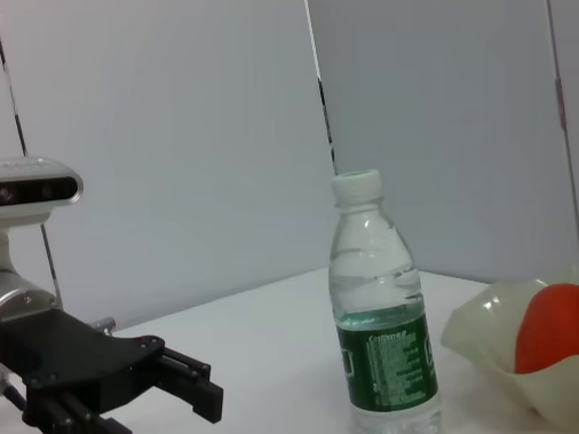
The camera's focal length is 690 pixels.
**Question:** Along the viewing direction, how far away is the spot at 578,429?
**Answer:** 16.9 inches.

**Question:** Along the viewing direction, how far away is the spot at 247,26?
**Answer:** 36.8 inches.

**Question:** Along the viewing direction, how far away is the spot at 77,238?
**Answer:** 34.2 inches.

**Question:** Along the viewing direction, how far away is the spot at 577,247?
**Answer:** 26.2 inches.

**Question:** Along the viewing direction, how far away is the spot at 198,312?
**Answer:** 35.3 inches.

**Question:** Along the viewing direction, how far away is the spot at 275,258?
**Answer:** 38.5 inches.

